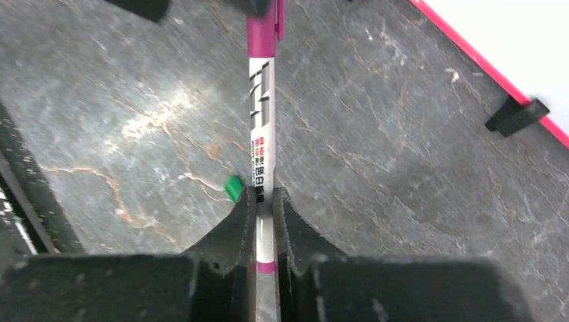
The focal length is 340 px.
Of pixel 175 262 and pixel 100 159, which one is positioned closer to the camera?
pixel 175 262

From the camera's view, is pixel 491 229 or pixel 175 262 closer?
pixel 175 262

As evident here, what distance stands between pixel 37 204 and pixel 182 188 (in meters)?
0.13

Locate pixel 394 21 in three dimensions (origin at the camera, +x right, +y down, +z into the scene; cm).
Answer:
(8.5, -10.8, 26.1)

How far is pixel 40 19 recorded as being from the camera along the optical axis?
260 millimetres

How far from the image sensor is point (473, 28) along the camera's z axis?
0.23 m

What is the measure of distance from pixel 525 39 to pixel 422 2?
69 mm

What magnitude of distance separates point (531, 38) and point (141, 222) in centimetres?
30.8

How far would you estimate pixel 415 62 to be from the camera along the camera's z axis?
263 millimetres

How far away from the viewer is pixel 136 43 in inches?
10.28

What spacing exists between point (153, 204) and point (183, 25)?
14.7 cm

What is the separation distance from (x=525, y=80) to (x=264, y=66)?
0.20 m

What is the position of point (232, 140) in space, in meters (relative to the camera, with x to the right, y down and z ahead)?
(-0.041, -0.016, 0.267)

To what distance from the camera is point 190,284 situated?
0.106ft

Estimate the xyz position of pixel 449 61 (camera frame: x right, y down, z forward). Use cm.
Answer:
(12.8, -7.7, 26.3)

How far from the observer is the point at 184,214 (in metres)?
0.27

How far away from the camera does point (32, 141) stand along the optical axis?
26.7 centimetres

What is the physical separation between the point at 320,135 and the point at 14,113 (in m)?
0.25

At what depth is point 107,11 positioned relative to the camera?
25.9cm

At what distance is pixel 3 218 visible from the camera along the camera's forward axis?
27.1 cm
